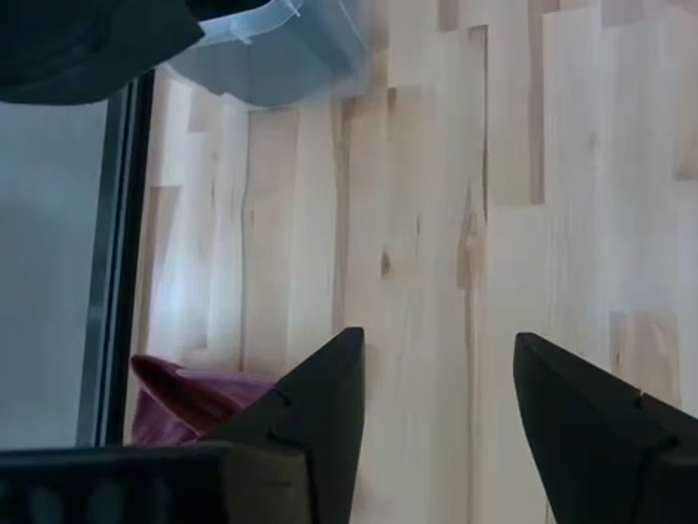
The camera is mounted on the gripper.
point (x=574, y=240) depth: 0.34m.
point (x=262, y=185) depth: 0.47m.
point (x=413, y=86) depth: 0.41m.
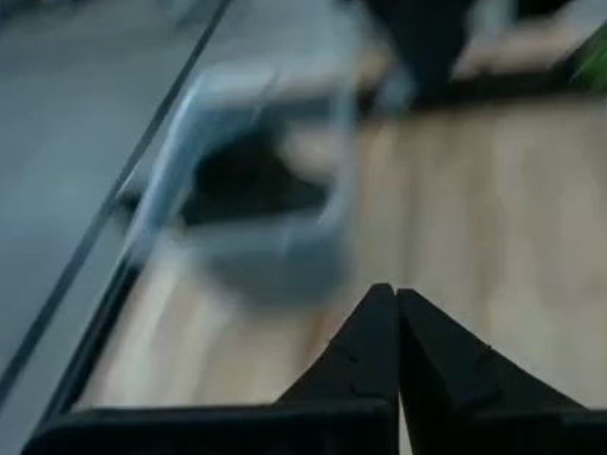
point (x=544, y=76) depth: 0.57m.
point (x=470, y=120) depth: 0.59m.
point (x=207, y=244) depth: 0.41m.
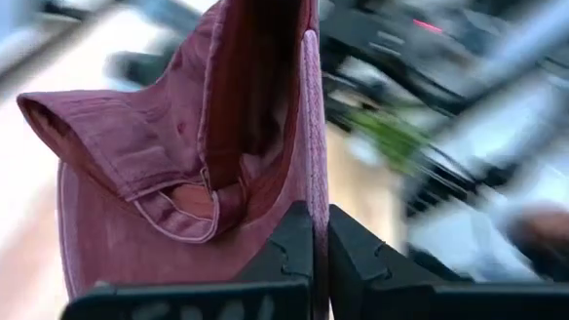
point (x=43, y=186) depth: 0.41m.
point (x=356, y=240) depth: 0.08m.
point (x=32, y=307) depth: 0.34m.
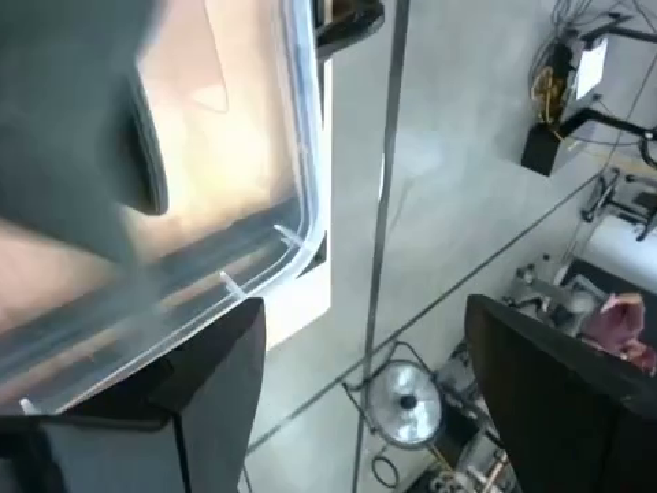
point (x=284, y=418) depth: 2.43m.
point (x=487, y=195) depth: 2.79m.
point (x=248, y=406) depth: 0.09m.
